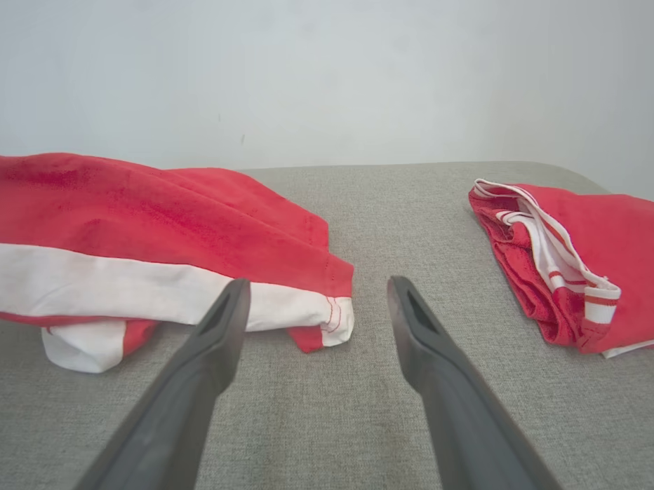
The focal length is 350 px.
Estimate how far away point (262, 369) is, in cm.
19.0
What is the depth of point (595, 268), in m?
0.208
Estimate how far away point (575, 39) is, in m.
0.512
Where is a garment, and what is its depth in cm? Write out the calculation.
Pixel: (85, 246)
Edges: (105, 368), (123, 162)
Span in pixels = sqrt((123 - 105)**2 + (368 - 162)**2) = 207 px
Actual span ~ 11.7 cm
Distance from the camera = focal length * actual span / span in pixels = 350 * 11.7 / 207 = 19.8 cm
